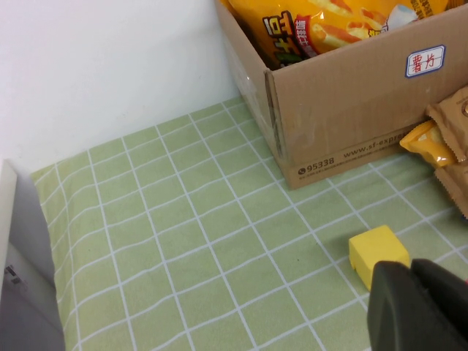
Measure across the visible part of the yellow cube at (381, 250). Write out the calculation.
True size ~ 5.0 cm
Opposite edges: (353, 268), (399, 240)
Size in the image = sqrt((399 - 353)**2 + (268 - 240)**2) = 54 px
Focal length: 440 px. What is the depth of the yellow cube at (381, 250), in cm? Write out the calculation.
Depth = focal length * true size / size in the image = 440 * 5.0 / 54 = 40.7 cm
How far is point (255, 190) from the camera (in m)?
0.515
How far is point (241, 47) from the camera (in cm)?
46.5
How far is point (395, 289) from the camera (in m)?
0.093
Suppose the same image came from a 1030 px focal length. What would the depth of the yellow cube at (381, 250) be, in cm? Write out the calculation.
Depth = focal length * true size / size in the image = 1030 * 5.0 / 54 = 95.4 cm
